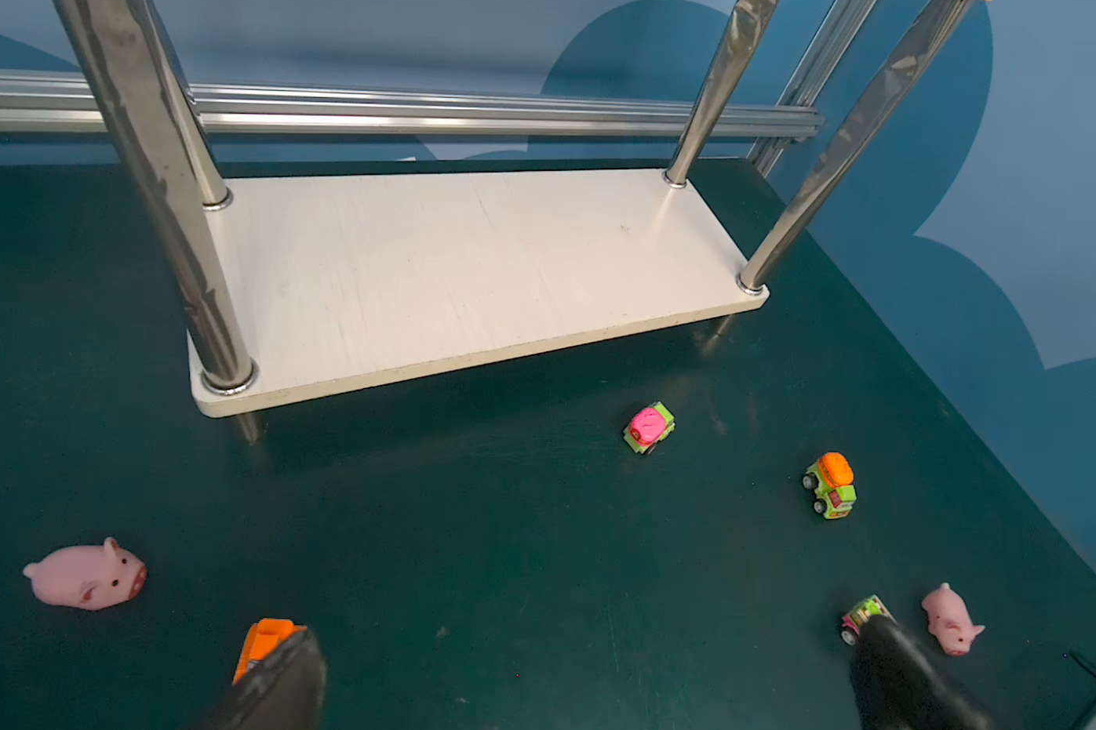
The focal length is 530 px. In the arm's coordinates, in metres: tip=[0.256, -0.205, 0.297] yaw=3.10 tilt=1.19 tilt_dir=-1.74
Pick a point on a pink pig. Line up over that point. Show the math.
Pink pig: pixel (90, 578)
Where the gripper would land: below the picture
Offset right in the picture ≈ -0.194 m
Offset up in the picture ≈ 0.076 m
Picture right, in the arm's axes = (cos(yaw), sin(yaw)) = (cos(3.10), sin(3.10)) = (-0.999, 0.042)
Picture up, in the arm's axes = (-sin(yaw), cos(yaw)) = (-0.042, -0.999)
Move = offset right × picture right + offset up × picture up = -0.194 × (-0.999, 0.042) + 0.076 × (-0.042, -0.999) = (0.191, -0.084) m
New position = tip + move = (0.256, -0.205) + (0.191, -0.084) = (0.447, -0.289) m
Distance to move = √(0.191² + (-0.084)²) = 0.209 m
Lined up already (within 0.02 m)? 0.209 ≥ 0.02, so no
